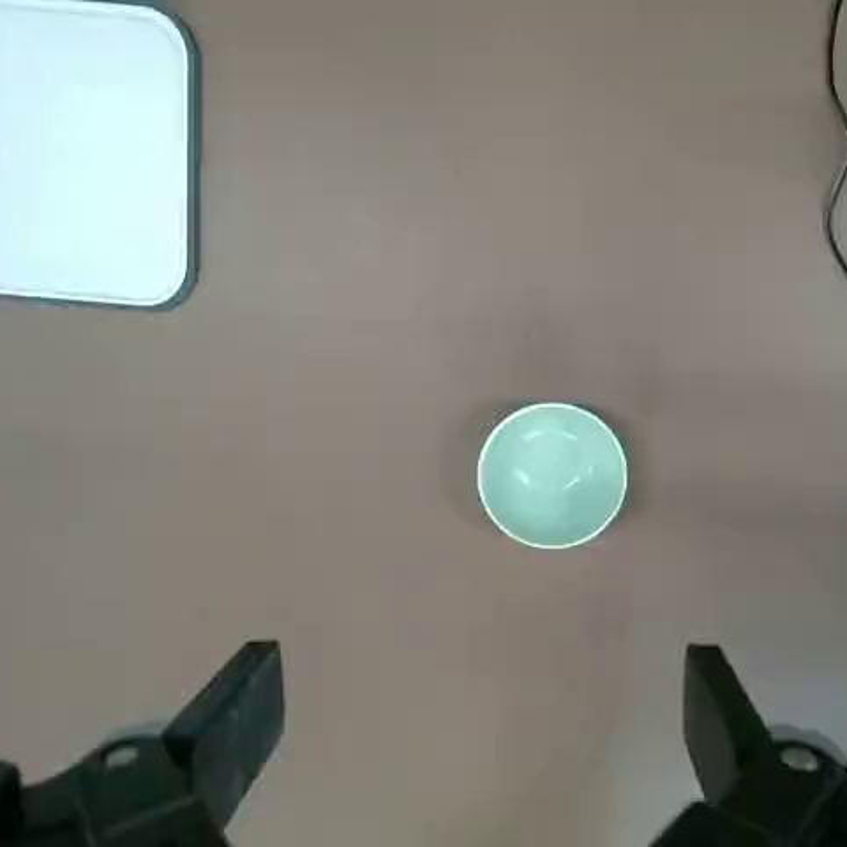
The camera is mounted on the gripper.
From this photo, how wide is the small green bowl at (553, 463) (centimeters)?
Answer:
Approximately 12.7 cm
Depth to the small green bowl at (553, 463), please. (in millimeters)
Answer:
Approximately 597 mm
